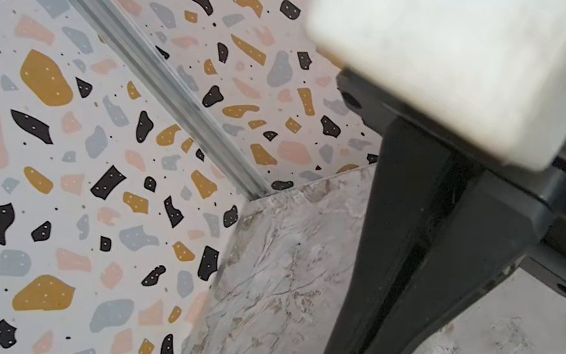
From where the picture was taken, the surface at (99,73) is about seventy centimetres away.
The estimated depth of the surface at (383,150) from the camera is twelve centimetres.
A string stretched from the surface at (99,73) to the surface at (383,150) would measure sixty-six centimetres.
